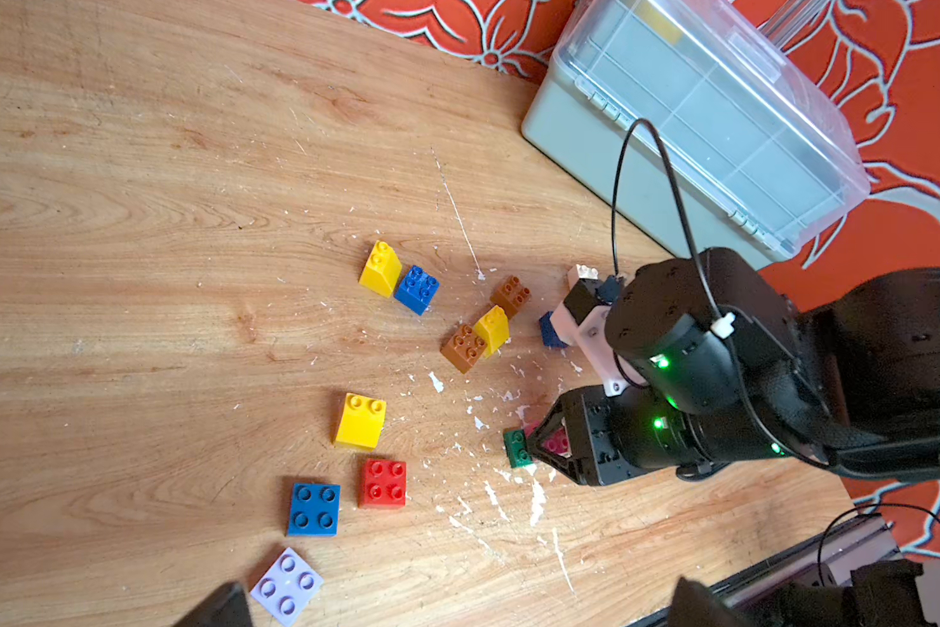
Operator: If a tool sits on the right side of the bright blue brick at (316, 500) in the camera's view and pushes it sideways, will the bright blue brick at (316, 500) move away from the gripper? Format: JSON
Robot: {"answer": "yes"}
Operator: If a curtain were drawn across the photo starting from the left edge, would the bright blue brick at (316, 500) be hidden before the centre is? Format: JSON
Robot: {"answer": "yes"}
